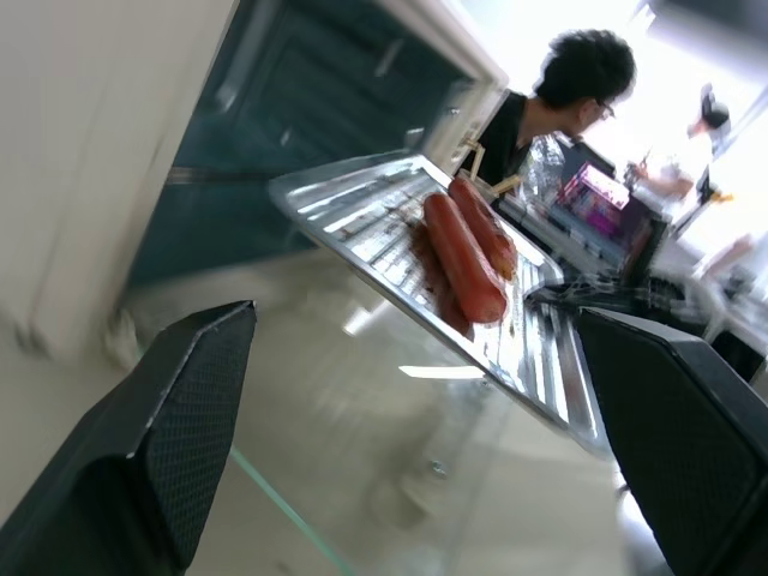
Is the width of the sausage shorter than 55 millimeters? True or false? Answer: true
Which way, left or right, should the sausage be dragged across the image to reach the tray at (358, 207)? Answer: left
